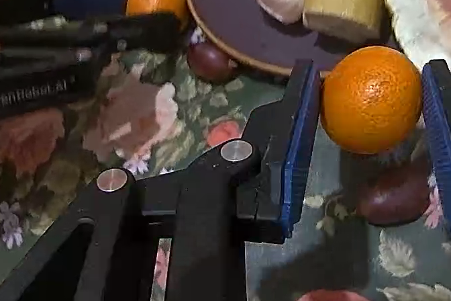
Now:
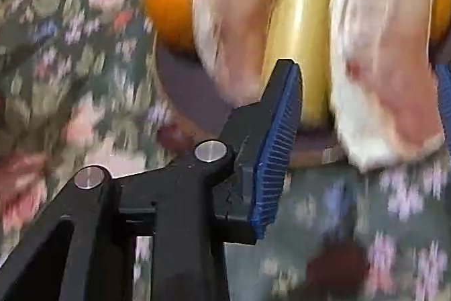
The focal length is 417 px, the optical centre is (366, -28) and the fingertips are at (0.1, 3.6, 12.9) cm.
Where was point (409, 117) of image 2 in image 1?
out of view
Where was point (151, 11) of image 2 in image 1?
out of view
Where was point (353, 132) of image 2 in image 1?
[411, 39]
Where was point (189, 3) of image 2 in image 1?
out of view
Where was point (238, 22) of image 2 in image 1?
out of view
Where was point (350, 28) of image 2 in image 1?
out of view
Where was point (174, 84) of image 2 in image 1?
[208, 4]
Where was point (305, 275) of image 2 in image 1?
[355, 208]
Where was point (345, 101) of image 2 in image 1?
[402, 3]
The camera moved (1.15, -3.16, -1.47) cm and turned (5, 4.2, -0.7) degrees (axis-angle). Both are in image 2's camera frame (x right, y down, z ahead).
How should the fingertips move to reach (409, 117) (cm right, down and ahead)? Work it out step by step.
Match in image 1: out of view, so can't triangulate
Estimated depth ≈ 17.7 cm
Right of the camera ≈ 1.9 cm
Down from the camera ≈ 6.4 cm
From the fingertips = (right, down, depth) − fingertips = (1.9, 6.4, 17.7) − (0.1, 3.6, 12.9) = (1.8, 2.8, 4.8) cm
Would the fingertips close on that exact spot? no
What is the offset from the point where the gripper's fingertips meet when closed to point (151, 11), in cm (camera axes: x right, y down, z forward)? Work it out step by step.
Match in image 1: out of view, so can't triangulate
Estimated depth ≈ 22.5 cm
Right of the camera ≈ -12.9 cm
Down from the camera ≈ 2.3 cm
From the fingertips = (right, down, depth) − fingertips = (-12.9, 2.3, 22.5) − (0.1, 3.6, 12.9) = (-13.0, -1.3, 9.6) cm
Would the fingertips close on that exact spot? no
